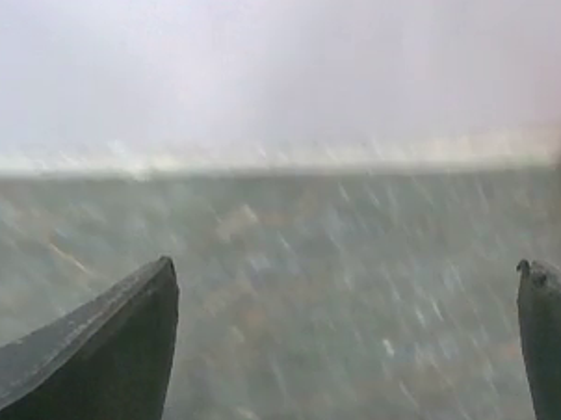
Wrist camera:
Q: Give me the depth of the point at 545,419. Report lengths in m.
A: Roughly 0.126 metres
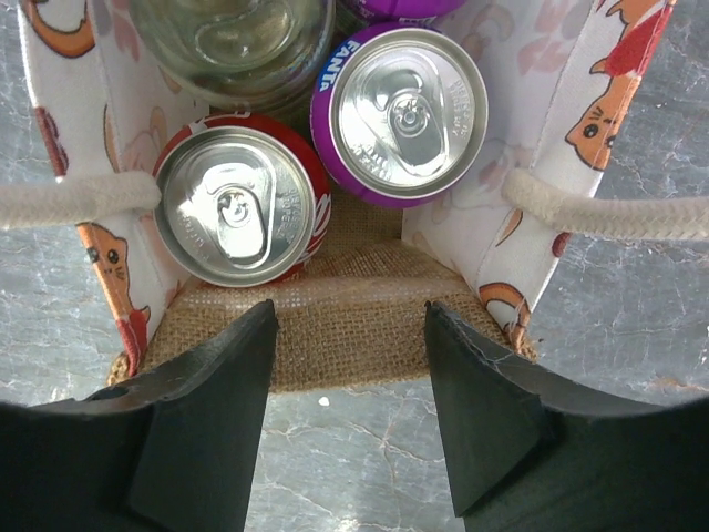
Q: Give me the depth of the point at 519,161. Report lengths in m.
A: Roughly 0.156 metres
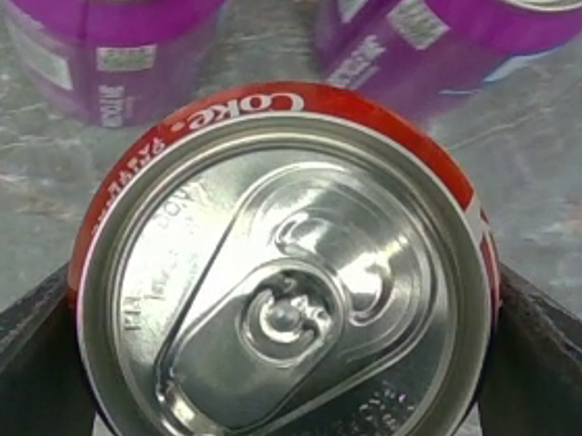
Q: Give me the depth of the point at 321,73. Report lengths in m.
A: Roughly 0.289 metres
